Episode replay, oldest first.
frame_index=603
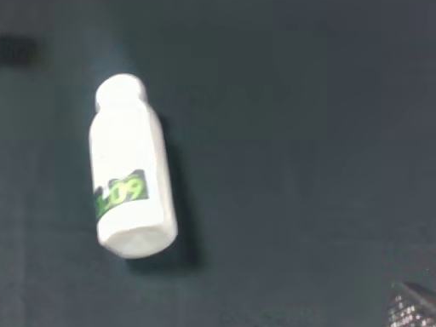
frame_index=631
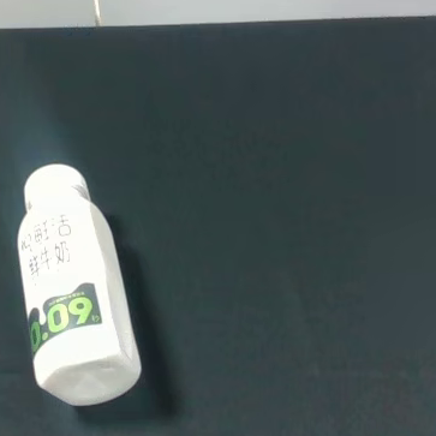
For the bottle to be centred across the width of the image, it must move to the right.
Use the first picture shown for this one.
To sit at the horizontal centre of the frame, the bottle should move right.
